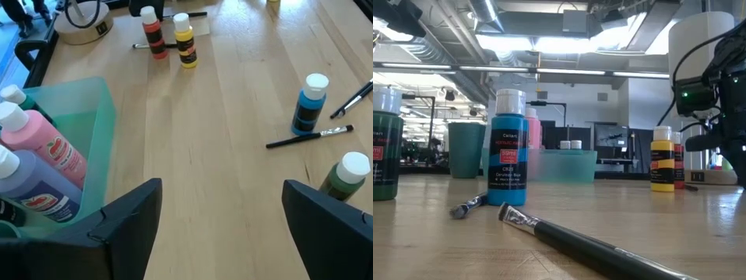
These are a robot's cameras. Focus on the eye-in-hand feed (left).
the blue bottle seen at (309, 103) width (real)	3 cm.
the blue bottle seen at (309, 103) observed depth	34 cm.
